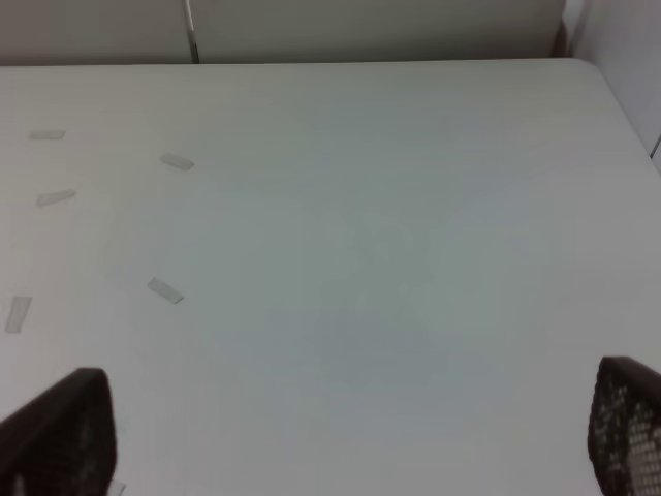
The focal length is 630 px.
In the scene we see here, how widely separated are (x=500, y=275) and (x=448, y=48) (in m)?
0.32

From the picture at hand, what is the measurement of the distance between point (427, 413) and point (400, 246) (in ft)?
0.47

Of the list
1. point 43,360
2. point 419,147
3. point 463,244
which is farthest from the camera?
point 419,147

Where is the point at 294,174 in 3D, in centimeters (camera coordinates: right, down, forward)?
(-3.3, -6.6, 55.3)

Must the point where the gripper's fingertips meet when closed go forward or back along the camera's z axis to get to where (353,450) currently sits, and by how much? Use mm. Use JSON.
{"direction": "forward", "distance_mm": 267}

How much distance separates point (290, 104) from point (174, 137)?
0.387 feet

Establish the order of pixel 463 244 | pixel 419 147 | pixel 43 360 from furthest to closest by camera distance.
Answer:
1. pixel 419 147
2. pixel 463 244
3. pixel 43 360

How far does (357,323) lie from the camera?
44.9cm

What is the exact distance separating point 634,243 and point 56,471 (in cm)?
48.9

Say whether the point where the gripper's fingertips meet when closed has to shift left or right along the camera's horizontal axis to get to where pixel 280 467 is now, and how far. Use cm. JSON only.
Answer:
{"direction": "left", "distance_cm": 3.4}

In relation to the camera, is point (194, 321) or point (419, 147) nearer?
point (194, 321)

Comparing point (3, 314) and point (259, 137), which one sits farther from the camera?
point (259, 137)

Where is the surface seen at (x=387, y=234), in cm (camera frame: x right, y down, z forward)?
(4.5, -1.2, 50.6)

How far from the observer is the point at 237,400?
40.9 cm

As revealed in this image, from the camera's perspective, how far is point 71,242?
49.9 centimetres

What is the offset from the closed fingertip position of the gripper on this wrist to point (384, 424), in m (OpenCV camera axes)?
(0.030, 0.081, 0.278)

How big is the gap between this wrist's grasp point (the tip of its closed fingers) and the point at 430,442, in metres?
0.29

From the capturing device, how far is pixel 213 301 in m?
0.46

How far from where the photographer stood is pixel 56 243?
1.633 feet

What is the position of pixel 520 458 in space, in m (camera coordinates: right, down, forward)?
(0.113, 0.127, 0.384)

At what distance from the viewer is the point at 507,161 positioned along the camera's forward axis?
22.25 inches

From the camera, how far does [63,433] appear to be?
0.11 meters

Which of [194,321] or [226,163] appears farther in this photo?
[226,163]

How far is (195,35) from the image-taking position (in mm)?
659

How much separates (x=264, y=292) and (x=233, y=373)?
0.07 metres

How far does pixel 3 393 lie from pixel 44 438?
14.25 inches

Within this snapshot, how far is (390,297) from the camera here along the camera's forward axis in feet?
1.52
